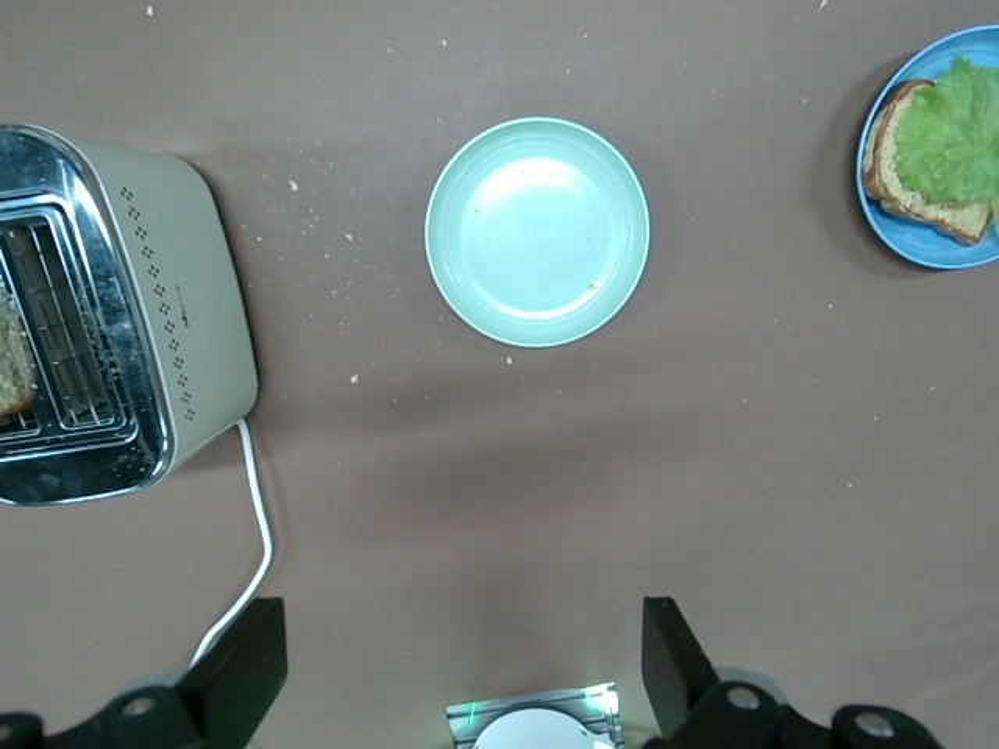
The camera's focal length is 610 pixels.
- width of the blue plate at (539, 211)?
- That'd be about 19.7 cm.
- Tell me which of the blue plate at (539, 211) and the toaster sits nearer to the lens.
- The toaster.
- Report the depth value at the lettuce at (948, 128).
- Depth: 50.2 cm.
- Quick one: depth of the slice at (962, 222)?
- I'd say 52.9 cm.
